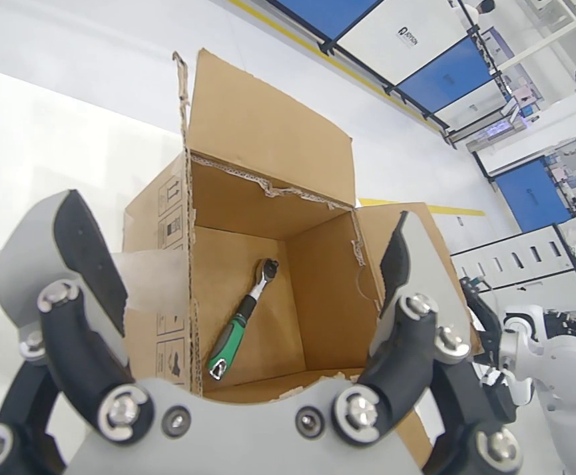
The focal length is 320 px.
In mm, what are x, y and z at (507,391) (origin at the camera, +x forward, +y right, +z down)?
(1999, 1243, 876)

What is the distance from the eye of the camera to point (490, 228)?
200.80 inches

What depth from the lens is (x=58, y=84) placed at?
97.2 cm

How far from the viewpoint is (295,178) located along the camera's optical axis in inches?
16.57

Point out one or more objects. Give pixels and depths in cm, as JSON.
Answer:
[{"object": "box", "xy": [270, 146], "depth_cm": 39.3}, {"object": "green handle", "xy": [228, 336], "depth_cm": 42.7}]

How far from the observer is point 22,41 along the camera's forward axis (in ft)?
2.992

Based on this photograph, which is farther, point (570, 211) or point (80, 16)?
point (570, 211)

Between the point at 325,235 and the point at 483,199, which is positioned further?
the point at 483,199

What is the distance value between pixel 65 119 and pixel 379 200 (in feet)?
8.069

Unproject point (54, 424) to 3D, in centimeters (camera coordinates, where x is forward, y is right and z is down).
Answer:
(28.1, -21.7, 17.8)

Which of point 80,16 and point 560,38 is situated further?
point 560,38

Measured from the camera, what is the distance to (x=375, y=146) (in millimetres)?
2957

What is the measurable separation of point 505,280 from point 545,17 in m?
5.444

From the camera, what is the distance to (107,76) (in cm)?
113.0

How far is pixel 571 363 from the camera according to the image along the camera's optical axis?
0.499 metres

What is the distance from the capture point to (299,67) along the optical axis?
8.039 feet

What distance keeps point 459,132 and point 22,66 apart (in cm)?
587.1

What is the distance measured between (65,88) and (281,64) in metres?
1.643
